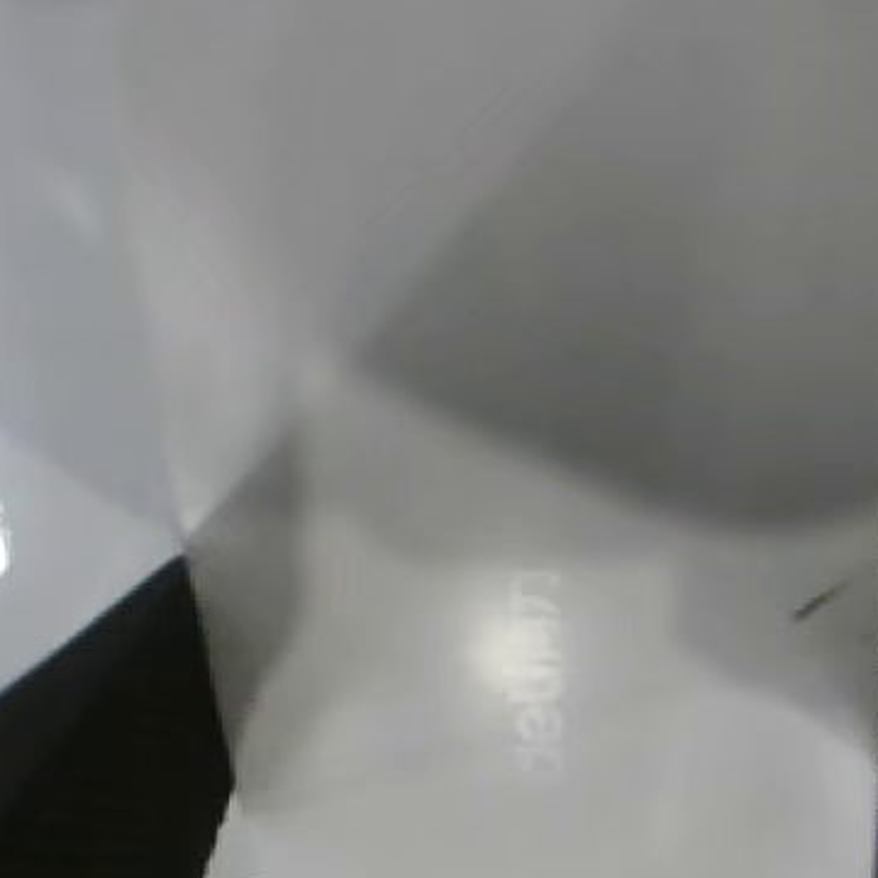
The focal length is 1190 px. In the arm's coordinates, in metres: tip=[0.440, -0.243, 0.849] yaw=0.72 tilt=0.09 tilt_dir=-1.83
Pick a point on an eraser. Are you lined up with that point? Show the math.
Eraser: pixel (532, 445)
Spot straight below the gripper: (574, 626)
Offset right in the image: about -0.003 m
Offset up in the image: about 0.025 m
Image right, in the arm's axes = (cos(yaw), sin(yaw)) = (cos(0.72), sin(0.72)) = (0.752, 0.659)
Image up, in the arm's axes = (-sin(yaw), cos(yaw)) = (-0.659, 0.752)
Move = offset right * image right + offset up * image up = -0.003 * (0.752, 0.659) + 0.025 * (-0.659, 0.752) = (-0.019, 0.017) m
Target = tip + move = (0.440, -0.243) + (-0.019, 0.017) = (0.421, -0.226) m
Distance to move = sqrt((-0.019)^2 + 0.017^2) = 0.025 m
Lined up (within 0.02 m)? 0.025 >= 0.02, so no
